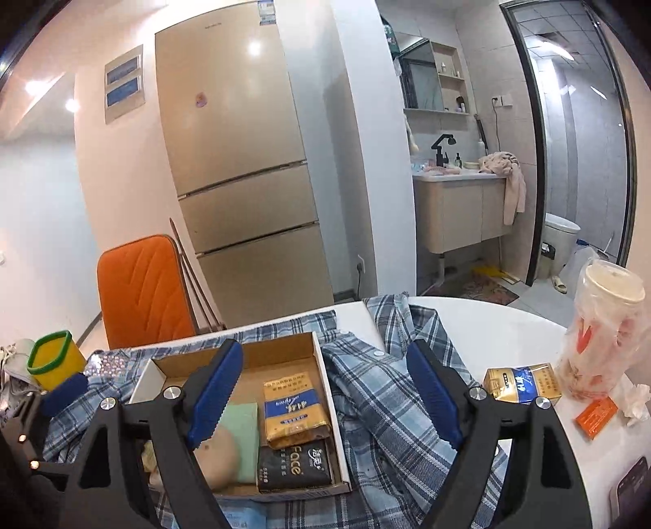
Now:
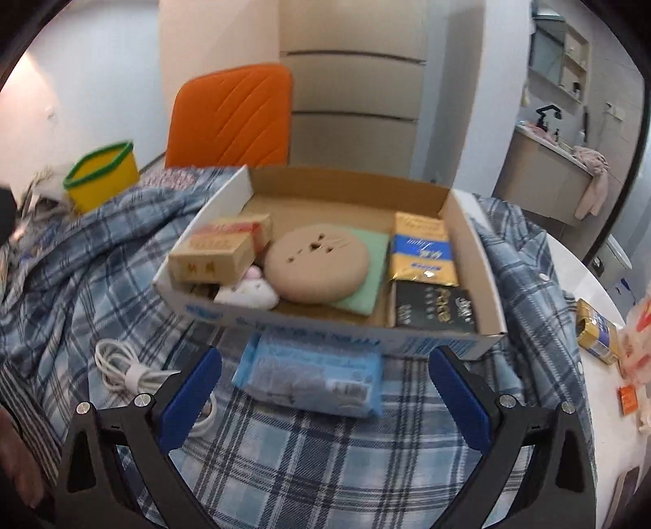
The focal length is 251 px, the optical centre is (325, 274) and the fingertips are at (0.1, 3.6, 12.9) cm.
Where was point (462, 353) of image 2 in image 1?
[326, 494]
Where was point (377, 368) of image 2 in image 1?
[252, 517]
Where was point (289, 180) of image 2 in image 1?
[189, 362]
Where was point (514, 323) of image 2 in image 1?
[382, 452]
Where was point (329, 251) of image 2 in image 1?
[206, 448]
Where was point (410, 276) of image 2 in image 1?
[282, 433]
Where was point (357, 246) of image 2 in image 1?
[224, 437]
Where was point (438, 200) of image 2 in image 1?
[307, 345]
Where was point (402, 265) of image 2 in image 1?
[273, 426]
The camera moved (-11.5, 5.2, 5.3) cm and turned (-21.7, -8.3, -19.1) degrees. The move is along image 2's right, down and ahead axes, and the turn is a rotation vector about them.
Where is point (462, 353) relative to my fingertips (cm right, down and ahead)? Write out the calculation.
Same point in image 1: (326, 494)
Lens distortion: too large to triangulate
Estimated depth ≈ 14.7 cm
Right of the camera ≈ 9.4 cm
Down from the camera ≈ 5.4 cm
From the fingertips = (right, down, depth) - fingertips = (9.4, 5.4, 14.7) - (0.1, 3.6, 12.9) = (9.3, 1.8, 1.8) cm
Between the fingers? no
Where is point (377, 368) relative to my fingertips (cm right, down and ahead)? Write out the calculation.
Same point in image 1: (252, 517)
Lens distortion: too large to triangulate
Estimated depth ≈ 13.4 cm
Right of the camera ≈ 3.0 cm
Down from the camera ≈ 5.4 cm
From the fingertips = (right, down, depth) - fingertips = (3.0, 5.4, 13.4) - (0.1, 3.6, 12.9) = (2.9, 1.8, 0.5) cm
Between the fingers? maybe
